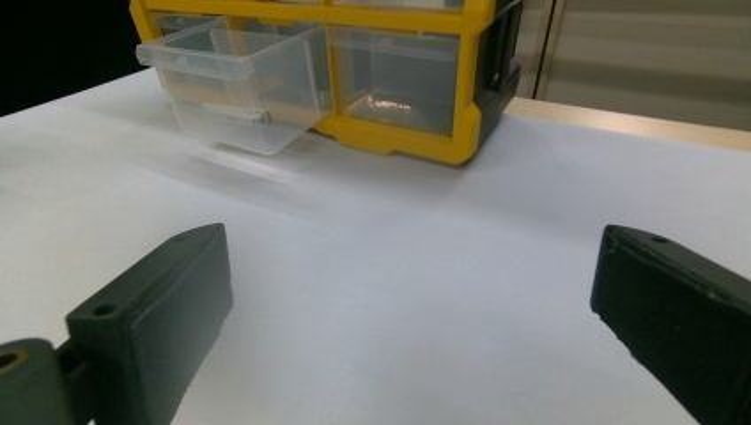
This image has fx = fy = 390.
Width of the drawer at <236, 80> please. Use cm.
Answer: 14.1 cm wide.
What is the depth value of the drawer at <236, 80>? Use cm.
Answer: About 27.7 cm from the camera.
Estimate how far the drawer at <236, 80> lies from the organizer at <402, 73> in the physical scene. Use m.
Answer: Roughly 0.130 m.
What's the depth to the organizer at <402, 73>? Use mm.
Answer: 315 mm or so.
